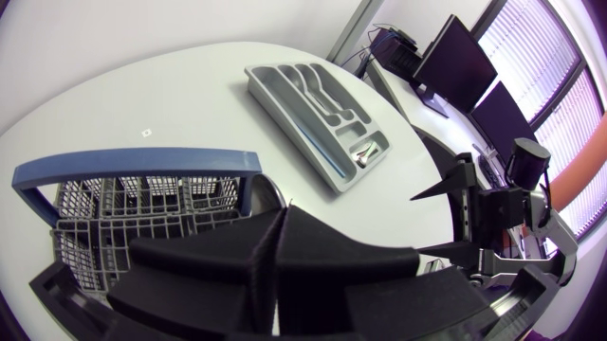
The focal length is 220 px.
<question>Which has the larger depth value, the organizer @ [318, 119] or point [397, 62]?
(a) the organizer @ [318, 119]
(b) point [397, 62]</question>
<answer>b</answer>
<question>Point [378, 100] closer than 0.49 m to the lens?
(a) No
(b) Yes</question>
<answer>a</answer>
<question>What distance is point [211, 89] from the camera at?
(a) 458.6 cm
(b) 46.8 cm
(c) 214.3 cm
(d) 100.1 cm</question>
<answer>b</answer>
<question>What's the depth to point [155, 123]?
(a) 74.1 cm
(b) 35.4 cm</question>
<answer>b</answer>
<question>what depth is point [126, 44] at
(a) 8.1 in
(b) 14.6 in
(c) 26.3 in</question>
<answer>b</answer>
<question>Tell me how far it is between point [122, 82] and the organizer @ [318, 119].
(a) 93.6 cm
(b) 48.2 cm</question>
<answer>b</answer>
